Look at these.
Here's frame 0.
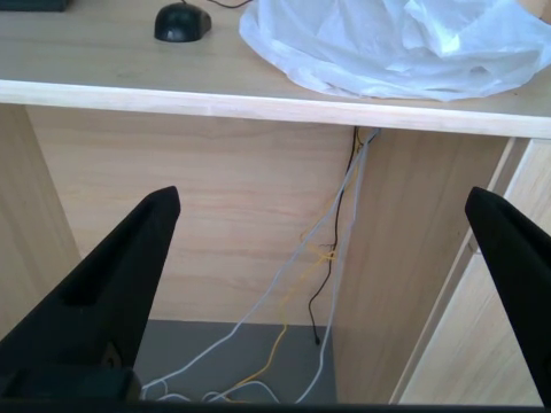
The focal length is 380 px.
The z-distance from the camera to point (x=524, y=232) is 10.3cm.
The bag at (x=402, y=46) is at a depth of 25.6cm.
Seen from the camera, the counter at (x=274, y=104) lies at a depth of 28.6cm.
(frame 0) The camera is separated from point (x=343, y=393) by 99.9cm.
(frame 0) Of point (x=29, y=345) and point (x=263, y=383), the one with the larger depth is point (x=263, y=383).
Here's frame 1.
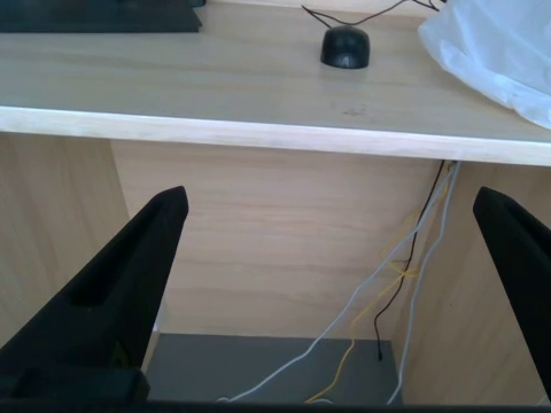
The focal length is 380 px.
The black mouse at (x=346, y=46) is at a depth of 38.1cm.
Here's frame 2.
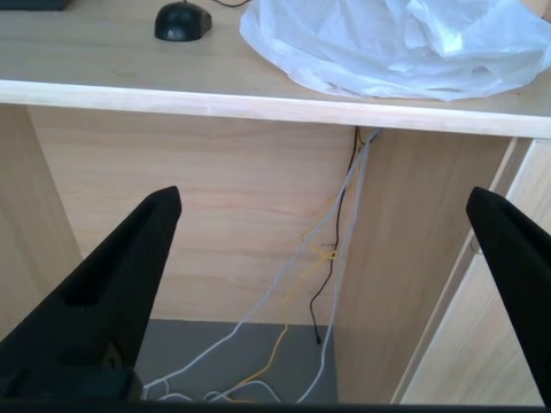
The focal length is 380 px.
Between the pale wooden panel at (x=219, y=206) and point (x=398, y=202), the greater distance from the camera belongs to the pale wooden panel at (x=219, y=206).
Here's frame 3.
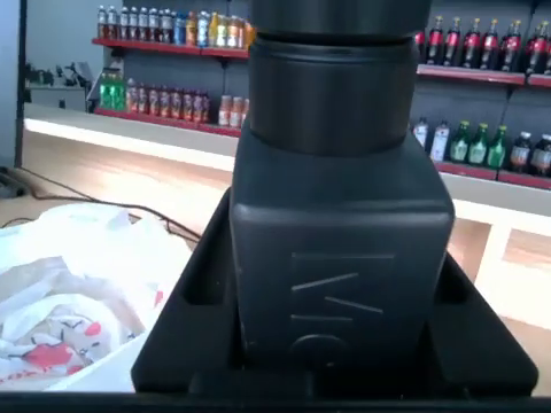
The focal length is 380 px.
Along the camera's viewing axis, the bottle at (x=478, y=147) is 174.5cm out.
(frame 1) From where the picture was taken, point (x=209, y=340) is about 116.0cm away.
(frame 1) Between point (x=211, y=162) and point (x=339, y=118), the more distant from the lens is point (x=211, y=162).
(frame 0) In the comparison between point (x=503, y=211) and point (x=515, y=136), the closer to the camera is point (x=503, y=211).
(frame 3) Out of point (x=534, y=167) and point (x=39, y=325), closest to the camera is point (x=39, y=325).
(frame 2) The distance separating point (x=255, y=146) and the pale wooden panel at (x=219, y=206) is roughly 19.6cm.
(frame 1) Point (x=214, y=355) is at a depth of 112.6cm.
